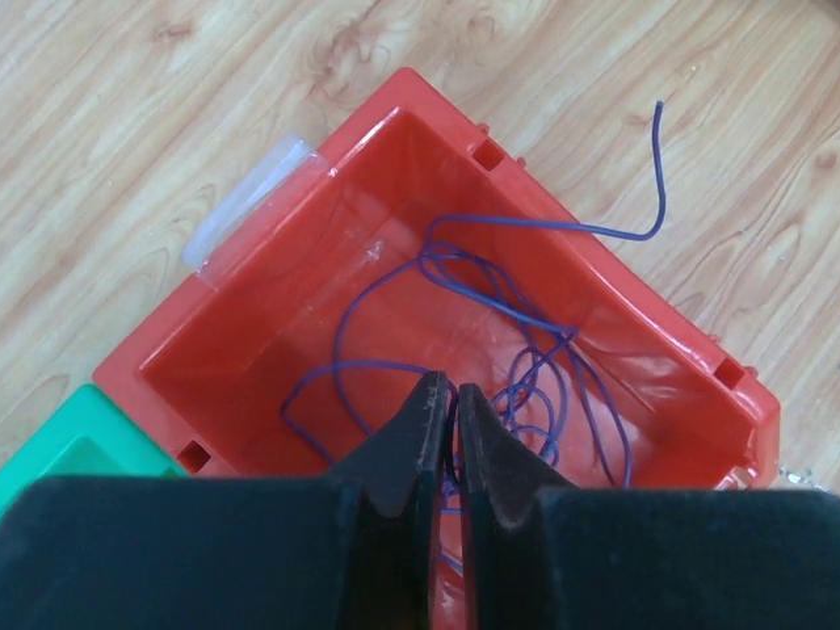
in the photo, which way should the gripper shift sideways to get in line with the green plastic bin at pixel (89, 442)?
left

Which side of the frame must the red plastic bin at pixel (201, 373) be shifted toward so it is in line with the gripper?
right

